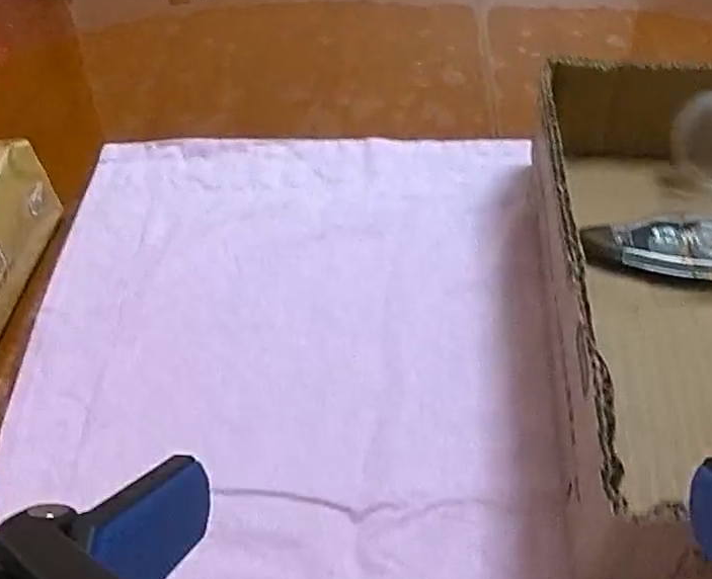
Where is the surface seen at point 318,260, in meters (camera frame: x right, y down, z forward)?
(-0.018, -0.014, 0.366)

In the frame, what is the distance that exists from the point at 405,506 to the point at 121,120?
31.5 cm

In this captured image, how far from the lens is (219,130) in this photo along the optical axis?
0.447 meters

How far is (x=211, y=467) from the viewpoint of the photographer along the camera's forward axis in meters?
0.294

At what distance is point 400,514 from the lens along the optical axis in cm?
27.5

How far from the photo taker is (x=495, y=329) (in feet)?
1.088

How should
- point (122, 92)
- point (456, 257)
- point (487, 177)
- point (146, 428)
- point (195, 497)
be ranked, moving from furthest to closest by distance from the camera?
point (122, 92)
point (487, 177)
point (456, 257)
point (146, 428)
point (195, 497)

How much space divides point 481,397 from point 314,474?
0.249 feet

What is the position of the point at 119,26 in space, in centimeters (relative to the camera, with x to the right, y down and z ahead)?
(-19.3, -20.7, 55.7)

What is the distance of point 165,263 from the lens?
37.1 centimetres

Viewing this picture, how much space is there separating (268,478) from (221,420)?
0.115 ft

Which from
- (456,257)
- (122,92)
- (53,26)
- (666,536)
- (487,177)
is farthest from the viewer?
(53,26)

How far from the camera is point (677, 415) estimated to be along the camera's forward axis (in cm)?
27.9

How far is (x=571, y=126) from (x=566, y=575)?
0.233 m

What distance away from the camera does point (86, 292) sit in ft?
1.189

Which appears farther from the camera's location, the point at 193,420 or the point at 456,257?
the point at 456,257

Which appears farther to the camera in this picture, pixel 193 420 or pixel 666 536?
pixel 193 420

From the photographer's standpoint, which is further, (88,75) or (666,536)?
(88,75)

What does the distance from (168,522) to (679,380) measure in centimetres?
23.5

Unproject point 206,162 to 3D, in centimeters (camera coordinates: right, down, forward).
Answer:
(-8.6, -7.2, 42.3)

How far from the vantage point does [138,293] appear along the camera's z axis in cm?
36.0

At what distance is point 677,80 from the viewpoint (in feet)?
1.163

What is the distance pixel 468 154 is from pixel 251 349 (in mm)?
171
